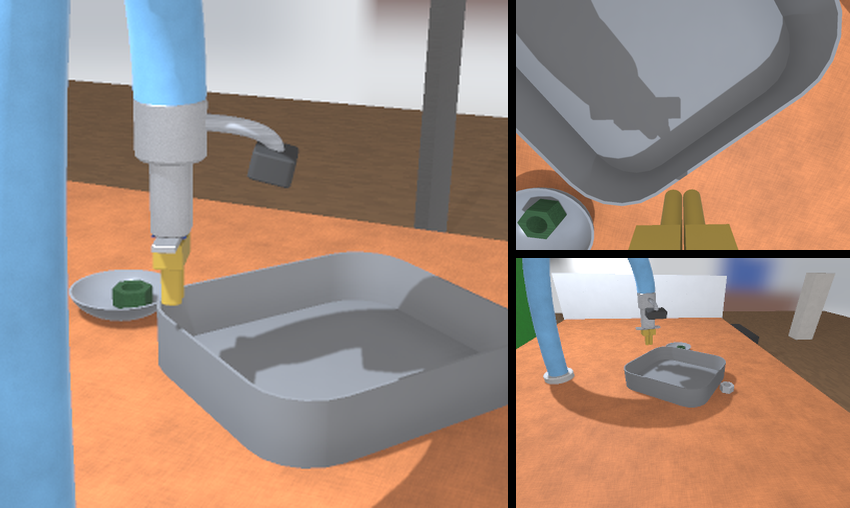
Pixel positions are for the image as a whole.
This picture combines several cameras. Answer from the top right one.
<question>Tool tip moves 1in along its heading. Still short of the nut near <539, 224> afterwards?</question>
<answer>Yes.</answer>
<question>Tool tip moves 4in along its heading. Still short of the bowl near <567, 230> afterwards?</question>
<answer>No.</answer>
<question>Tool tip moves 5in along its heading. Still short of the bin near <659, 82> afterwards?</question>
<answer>No.</answer>
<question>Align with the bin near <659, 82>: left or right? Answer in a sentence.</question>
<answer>The bin near <659, 82> lies to the gripper's left.</answer>
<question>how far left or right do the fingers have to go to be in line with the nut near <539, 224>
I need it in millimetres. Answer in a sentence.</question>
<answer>Lining my fingers up with the nut near <539, 224> takes a sideways move of 180mm left.</answer>
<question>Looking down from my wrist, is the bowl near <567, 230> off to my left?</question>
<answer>Yes.</answer>
